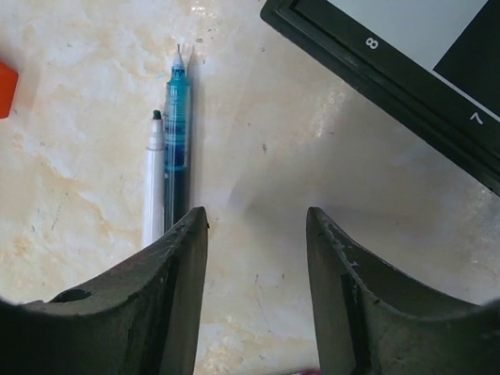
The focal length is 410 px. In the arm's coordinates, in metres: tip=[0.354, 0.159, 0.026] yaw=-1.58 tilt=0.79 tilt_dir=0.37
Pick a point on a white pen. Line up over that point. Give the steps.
White pen: pixel (153, 179)
Spot straight below the gripper: (268, 208)
Offset right in the picture ~ -0.047 m
Offset up in the picture ~ 0.010 m
Picture right, in the arm's axes = (cos(yaw), sin(yaw)) = (cos(-1.58), sin(-1.58)) = (-0.009, -1.000)
Picture up, in the arm's axes = (-sin(yaw), cos(yaw)) = (1.000, -0.009)
Move = offset right * picture right + offset up * picture up = -0.047 * (-0.009, -1.000) + 0.010 * (1.000, -0.009) = (0.010, 0.047) m
New position = tip + move = (0.354, 0.159) + (0.010, 0.047) = (0.364, 0.206) m
Length of the move = sqrt(0.010**2 + 0.047**2) = 0.048 m
Lined up before the move (within 0.02 m)? 0.048 >= 0.02, so no
